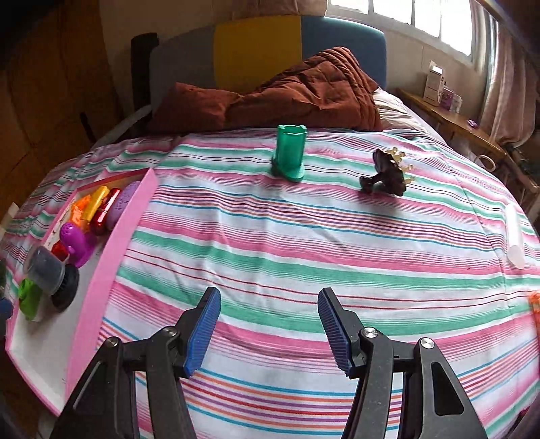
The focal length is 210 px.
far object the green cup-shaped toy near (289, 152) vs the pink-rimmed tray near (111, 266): The green cup-shaped toy
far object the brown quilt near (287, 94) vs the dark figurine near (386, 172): The brown quilt
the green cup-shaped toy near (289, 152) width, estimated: 3.6 centimeters
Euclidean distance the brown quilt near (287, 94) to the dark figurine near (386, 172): 23.8 centimeters
